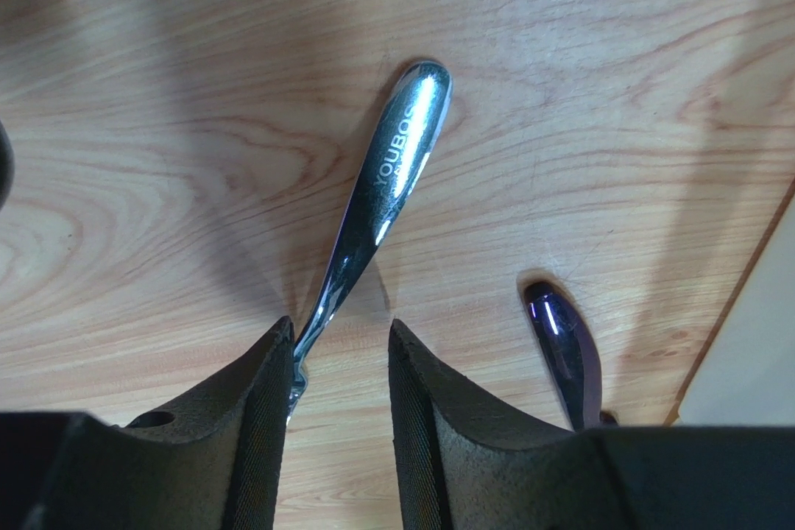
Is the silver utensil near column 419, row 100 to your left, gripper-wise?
No.
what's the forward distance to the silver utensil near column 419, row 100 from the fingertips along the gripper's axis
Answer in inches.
0.4in.
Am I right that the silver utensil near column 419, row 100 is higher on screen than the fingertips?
Yes.
